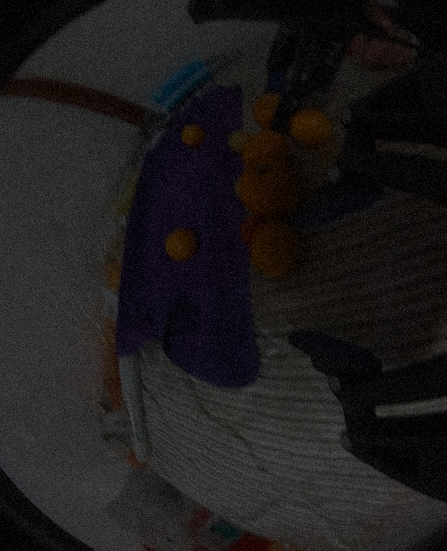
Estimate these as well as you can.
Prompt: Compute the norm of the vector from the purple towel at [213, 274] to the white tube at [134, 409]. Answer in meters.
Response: It comes to 0.275 m.

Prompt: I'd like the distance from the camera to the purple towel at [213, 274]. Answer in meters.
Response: That's 0.146 m.

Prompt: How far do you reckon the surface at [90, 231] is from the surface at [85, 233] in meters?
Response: Straight line: 0.011 m.

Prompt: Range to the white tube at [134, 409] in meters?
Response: Around 0.254 m.

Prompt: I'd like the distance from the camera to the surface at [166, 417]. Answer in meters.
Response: Close to 0.225 m.

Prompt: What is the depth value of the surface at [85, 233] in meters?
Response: The surface at [85, 233] sits about 0.342 m away.

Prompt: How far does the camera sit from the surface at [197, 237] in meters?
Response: I'd say 0.207 m.

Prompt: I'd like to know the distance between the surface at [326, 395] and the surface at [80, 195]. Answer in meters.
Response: Around 0.521 m, point to point.

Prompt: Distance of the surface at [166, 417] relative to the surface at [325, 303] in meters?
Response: Estimated: 0.246 m.

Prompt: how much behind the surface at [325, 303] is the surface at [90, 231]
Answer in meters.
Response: The surface at [90, 231] sits 0.220 m further back.

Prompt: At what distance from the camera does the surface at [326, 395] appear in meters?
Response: Roughly 0.112 m.

